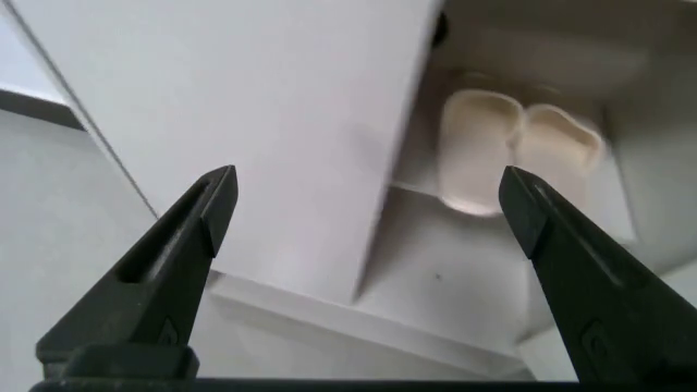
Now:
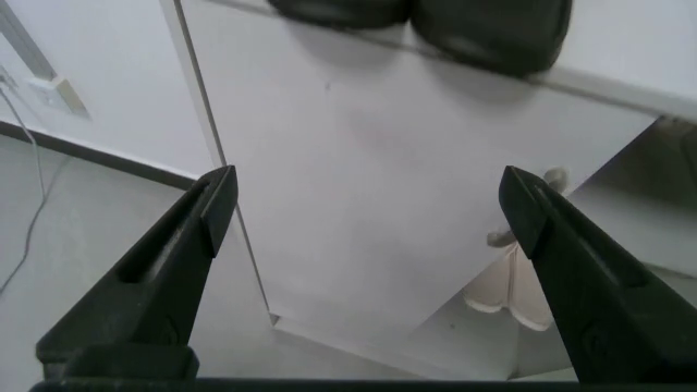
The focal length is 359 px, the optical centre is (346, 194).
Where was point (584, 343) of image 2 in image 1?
on the gripper
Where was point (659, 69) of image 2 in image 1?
out of view
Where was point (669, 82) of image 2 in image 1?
out of view
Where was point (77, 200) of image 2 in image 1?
out of view
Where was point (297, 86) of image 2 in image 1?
out of view
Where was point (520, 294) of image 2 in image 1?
hidden
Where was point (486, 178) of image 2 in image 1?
out of view
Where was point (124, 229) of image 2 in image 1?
[35, 186]
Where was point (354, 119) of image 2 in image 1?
out of view
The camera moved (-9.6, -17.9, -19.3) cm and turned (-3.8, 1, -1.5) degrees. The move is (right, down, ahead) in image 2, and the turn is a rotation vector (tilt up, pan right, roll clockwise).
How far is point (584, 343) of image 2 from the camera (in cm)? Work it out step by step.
Same point in image 1: it moves with the camera, so can't triangulate
Depth ≈ 8.5 cm
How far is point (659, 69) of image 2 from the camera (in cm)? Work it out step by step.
Same point in image 1: out of view, so can't triangulate
Depth ≈ 18.2 cm
